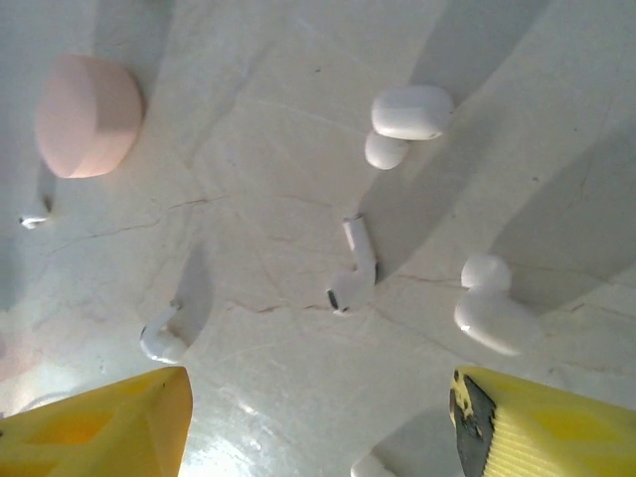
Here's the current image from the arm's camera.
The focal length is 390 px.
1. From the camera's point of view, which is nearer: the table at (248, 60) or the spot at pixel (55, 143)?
the table at (248, 60)
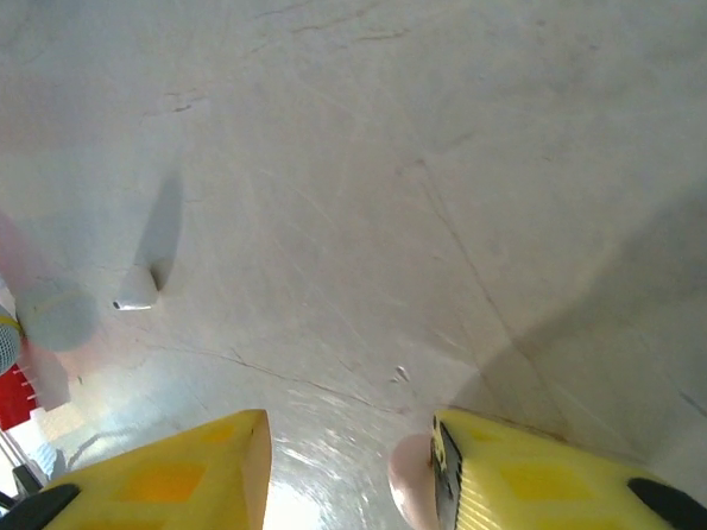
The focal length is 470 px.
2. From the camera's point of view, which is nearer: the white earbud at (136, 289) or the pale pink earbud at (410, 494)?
the pale pink earbud
